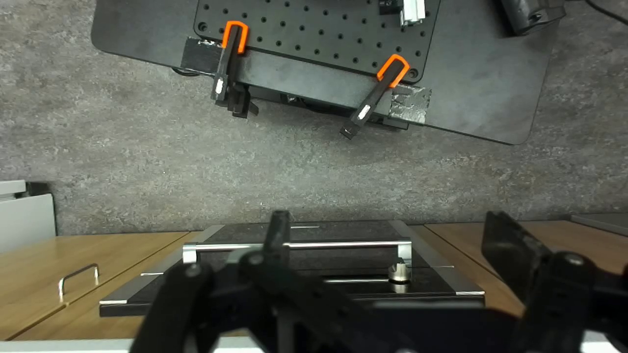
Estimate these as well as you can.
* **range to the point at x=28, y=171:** 1.35 metres
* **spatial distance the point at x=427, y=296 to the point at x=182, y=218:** 1.02 metres
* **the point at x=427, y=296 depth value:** 0.55 metres
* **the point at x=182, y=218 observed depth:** 1.33 metres
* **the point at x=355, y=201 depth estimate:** 1.28 metres
